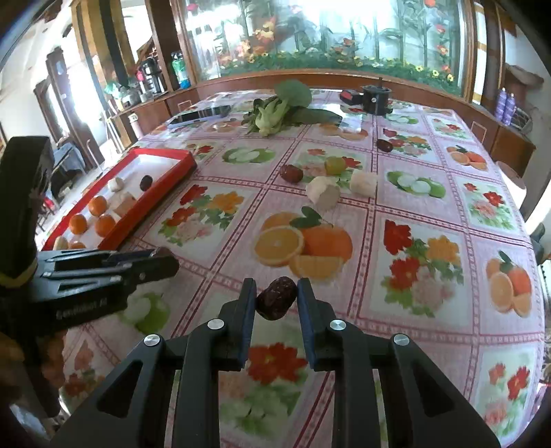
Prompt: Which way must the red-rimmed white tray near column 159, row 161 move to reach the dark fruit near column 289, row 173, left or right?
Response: right

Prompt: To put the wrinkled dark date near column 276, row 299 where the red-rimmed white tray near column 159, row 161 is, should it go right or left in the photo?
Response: left

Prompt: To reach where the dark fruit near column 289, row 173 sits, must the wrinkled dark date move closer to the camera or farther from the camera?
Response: farther

